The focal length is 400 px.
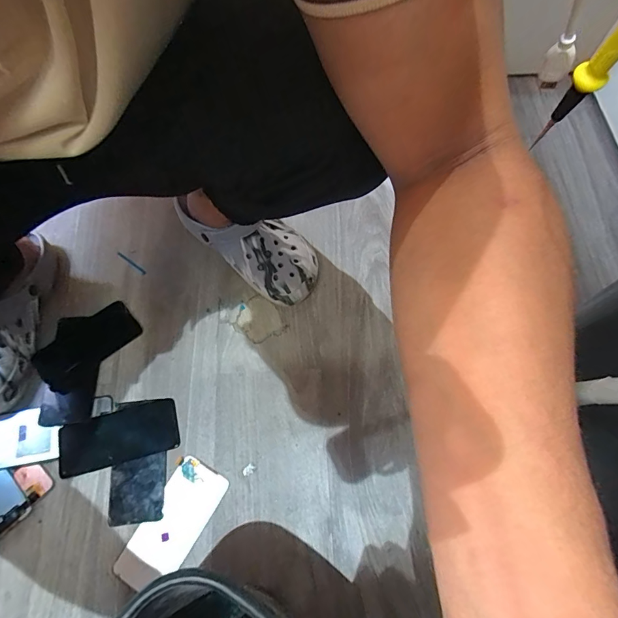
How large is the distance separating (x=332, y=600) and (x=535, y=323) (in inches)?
18.45

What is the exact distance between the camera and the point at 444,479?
0.532ft

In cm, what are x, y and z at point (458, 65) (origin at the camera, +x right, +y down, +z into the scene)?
(6.5, -10.6, 17.2)

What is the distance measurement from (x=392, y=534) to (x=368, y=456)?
0.316 ft

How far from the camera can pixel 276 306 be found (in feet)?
2.002

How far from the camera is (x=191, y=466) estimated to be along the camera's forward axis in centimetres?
52.7

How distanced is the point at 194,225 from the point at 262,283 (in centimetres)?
14.8

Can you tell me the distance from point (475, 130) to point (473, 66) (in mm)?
28

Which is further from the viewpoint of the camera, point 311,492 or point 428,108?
point 311,492

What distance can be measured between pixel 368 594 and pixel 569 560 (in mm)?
438

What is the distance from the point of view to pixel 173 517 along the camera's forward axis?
507 mm

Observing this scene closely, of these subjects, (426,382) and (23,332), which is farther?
(23,332)

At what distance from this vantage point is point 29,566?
0.486m

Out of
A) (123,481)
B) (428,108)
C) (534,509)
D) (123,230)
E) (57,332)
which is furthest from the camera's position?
(123,230)

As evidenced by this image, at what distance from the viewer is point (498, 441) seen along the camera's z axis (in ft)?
0.496

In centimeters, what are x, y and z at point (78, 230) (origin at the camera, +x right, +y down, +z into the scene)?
(-38.4, -13.0, 65.8)

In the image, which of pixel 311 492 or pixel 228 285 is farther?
pixel 228 285

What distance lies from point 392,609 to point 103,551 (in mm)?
361

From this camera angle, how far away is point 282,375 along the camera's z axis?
0.573 meters

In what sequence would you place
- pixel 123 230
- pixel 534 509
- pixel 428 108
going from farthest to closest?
pixel 123 230, pixel 428 108, pixel 534 509

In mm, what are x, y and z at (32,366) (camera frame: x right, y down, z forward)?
(-389, 81, 555)

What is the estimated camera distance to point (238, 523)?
503mm

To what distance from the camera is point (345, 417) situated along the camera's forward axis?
553 mm
